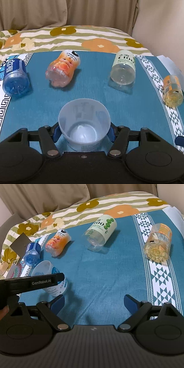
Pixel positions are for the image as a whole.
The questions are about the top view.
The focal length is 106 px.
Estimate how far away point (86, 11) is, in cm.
103.1
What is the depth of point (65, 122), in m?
0.144
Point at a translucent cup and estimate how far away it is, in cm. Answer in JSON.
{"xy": [85, 124], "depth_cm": 17.8}
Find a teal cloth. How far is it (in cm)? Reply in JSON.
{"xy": [93, 87], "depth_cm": 25.2}
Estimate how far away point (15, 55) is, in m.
0.335
